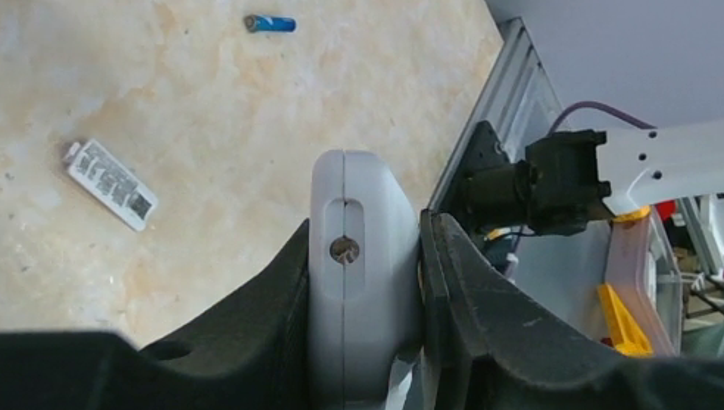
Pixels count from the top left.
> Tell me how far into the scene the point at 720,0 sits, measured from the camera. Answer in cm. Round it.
71 cm
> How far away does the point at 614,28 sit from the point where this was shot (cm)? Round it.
79 cm
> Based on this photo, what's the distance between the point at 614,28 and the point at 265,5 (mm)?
521 mm
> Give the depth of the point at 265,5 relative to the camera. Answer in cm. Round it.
46 cm
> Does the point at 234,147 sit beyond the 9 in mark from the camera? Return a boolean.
true
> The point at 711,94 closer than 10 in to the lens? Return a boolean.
false
